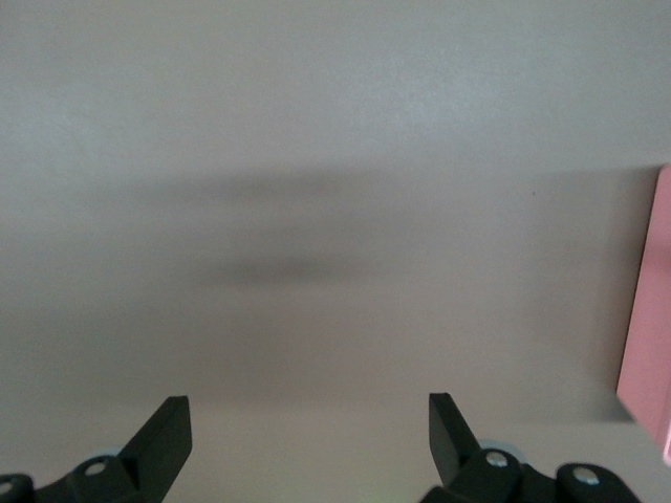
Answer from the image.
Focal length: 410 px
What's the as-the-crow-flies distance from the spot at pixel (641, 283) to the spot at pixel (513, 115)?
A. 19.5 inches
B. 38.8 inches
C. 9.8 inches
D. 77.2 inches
C
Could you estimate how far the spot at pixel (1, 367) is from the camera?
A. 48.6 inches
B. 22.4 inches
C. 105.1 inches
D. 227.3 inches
B
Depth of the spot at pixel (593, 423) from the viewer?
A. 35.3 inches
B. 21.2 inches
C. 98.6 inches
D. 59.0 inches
B
